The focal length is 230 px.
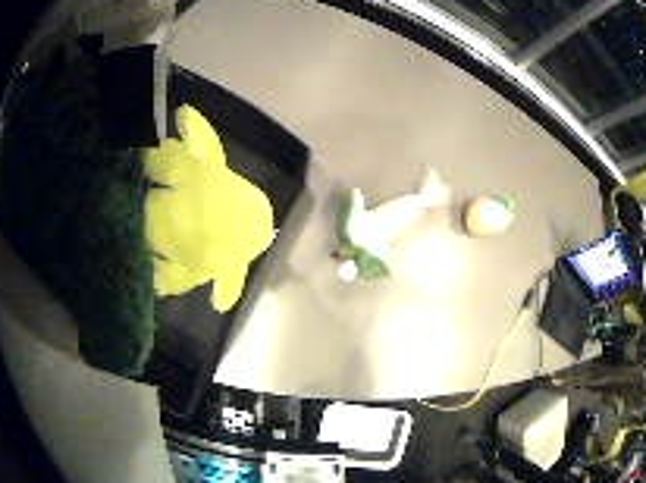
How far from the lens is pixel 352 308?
436mm

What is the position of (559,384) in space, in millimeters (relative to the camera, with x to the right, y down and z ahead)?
(1586, 1143, 965)

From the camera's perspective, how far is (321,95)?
1.593ft

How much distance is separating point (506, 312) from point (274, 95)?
2.507 feet

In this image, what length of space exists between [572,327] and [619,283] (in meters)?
0.261

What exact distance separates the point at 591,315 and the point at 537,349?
385 mm

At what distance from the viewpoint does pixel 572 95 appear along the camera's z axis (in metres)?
1.230

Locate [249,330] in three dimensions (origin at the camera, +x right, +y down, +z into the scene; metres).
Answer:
(-0.136, 0.153, 0.414)

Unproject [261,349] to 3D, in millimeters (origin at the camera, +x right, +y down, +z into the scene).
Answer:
(-117, 187, 410)

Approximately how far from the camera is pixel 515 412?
932mm

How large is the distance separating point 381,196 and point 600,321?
3.448 feet

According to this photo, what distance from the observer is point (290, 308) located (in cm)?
42.6

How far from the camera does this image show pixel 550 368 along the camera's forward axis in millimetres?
453

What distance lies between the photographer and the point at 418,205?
1.436ft

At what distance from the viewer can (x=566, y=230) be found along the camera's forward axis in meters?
0.532

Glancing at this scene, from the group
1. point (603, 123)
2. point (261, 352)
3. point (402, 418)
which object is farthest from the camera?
point (603, 123)

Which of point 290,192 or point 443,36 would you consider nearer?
point 290,192

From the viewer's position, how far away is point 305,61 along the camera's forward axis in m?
0.493

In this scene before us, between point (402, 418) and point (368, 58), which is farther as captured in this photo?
point (402, 418)

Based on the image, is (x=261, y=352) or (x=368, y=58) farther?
(x=368, y=58)

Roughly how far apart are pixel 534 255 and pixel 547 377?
1617 millimetres

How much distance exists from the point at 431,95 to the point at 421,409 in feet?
4.721

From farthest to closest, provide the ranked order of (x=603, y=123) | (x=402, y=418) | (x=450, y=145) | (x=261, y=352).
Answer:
1. (x=603, y=123)
2. (x=402, y=418)
3. (x=450, y=145)
4. (x=261, y=352)
